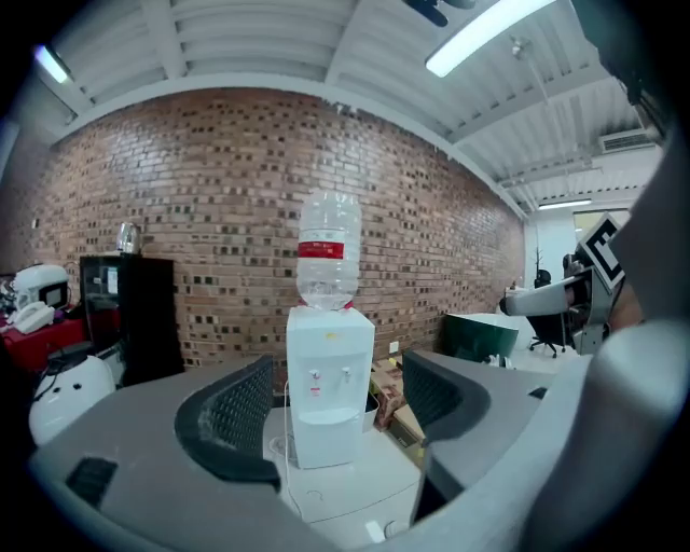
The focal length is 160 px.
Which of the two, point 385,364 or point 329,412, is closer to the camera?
point 329,412

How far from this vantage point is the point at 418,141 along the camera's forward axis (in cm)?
130.3

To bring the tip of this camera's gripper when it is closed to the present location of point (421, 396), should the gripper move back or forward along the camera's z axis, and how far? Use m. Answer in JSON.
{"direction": "back", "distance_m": 0.042}

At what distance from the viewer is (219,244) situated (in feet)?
2.643

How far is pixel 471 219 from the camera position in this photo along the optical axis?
1.631 m

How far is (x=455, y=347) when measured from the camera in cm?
124.5

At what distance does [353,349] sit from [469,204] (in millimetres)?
2189

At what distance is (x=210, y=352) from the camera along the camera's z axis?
799mm

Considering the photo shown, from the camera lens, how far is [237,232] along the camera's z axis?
0.840m

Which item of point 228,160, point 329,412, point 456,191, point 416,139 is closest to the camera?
point 329,412

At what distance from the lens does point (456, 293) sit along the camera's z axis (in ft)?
5.093

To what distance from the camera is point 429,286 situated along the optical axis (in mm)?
1385

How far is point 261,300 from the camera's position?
2.986ft

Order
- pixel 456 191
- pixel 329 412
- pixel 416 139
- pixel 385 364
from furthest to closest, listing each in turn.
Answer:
pixel 456 191 → pixel 416 139 → pixel 385 364 → pixel 329 412

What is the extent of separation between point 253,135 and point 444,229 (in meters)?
1.793

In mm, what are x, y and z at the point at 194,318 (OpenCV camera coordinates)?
(-889, 273, 762)

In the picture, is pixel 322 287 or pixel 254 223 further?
pixel 254 223

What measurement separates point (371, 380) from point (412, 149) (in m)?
1.986

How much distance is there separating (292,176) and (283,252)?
50.0 centimetres

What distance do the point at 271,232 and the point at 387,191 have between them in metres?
0.919

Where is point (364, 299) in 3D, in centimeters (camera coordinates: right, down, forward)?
(16.4, 18.6, 115.4)

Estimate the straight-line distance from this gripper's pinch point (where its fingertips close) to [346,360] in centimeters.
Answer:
48.4

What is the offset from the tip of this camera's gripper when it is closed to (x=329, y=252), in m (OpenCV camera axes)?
(-0.050, -0.122, 0.421)

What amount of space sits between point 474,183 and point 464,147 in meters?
0.600

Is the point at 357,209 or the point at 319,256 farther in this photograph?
the point at 357,209

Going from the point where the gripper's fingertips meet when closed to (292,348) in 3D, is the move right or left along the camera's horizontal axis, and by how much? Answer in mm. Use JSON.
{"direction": "left", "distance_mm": 164}

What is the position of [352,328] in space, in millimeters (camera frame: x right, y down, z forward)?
(32, 181, 520)
